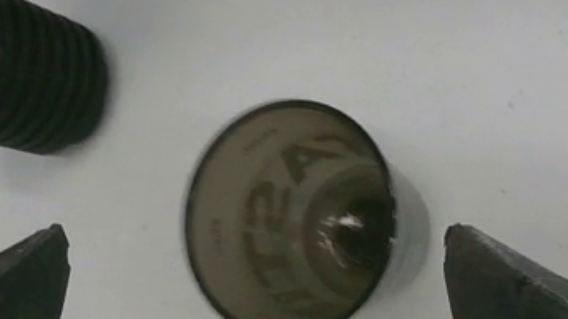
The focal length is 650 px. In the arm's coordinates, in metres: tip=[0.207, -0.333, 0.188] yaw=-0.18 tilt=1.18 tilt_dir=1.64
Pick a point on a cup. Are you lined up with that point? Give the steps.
Cup: pixel (306, 225)
Where the gripper would land, going straight down: (378, 268)
Offset right in the image ≈ -0.067 m
Offset up in the image ≈ 0.031 m
Image right, in the arm's axes = (cos(yaw), sin(yaw)) = (cos(-0.18), sin(-0.18)) = (0.984, -0.179)
Image up, in the arm's axes = (-sin(yaw), cos(yaw)) = (0.179, 0.984)
Move = offset right × image right + offset up × image up = -0.067 × (0.984, -0.179) + 0.031 × (0.179, 0.984) = (-0.060, 0.042) m
Goal = tip + move = (0.207, -0.333) + (-0.060, 0.042) = (0.147, -0.291) m
Distance to move = √((-0.060)² + 0.042²) = 0.073 m
Lined up (within 0.02 m)? 0.073 ≥ 0.02, so no
